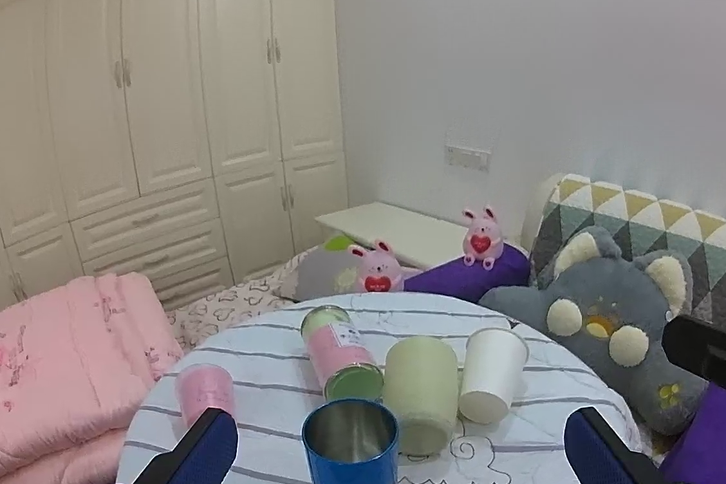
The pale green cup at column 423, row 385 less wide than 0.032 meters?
No.
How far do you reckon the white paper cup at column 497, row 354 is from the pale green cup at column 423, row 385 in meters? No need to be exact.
0.09 meters.
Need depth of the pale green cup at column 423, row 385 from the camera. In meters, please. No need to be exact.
0.36 meters.
